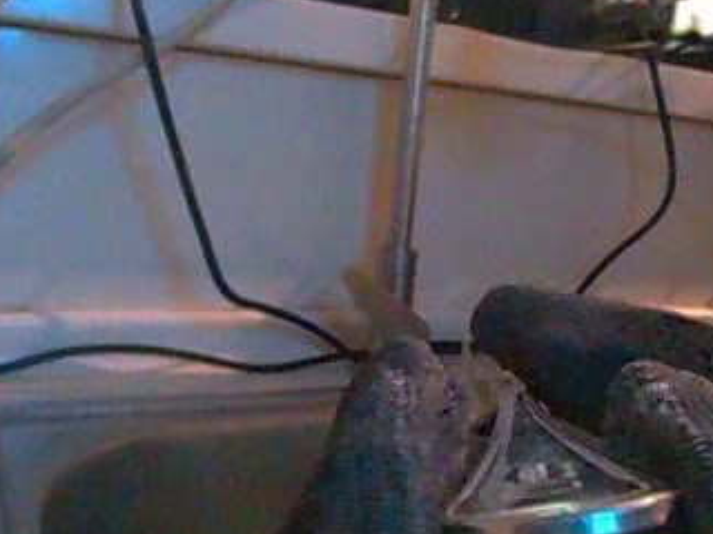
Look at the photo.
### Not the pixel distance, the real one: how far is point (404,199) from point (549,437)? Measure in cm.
Close to 46.9 cm.

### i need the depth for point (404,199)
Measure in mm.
I'd say 561 mm.

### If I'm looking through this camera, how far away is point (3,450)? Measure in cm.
42.7 cm, roughly.

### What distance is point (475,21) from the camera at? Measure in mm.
It's about 661 mm away.

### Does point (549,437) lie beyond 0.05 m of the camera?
yes

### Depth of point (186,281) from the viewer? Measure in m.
Approximately 0.572 m.

